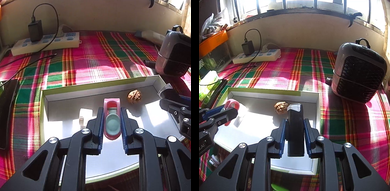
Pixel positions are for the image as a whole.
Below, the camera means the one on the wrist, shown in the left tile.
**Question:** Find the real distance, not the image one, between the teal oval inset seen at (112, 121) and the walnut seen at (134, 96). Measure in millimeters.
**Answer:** 101 mm

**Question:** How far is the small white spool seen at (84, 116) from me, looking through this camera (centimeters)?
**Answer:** 14.5 cm

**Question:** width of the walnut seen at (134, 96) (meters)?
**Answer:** 0.026 m

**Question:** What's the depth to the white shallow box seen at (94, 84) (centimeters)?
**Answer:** 18.3 cm

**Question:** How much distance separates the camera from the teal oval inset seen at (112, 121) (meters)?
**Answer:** 0.101 m

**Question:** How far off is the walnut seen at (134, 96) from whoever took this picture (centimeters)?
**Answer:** 19.1 cm

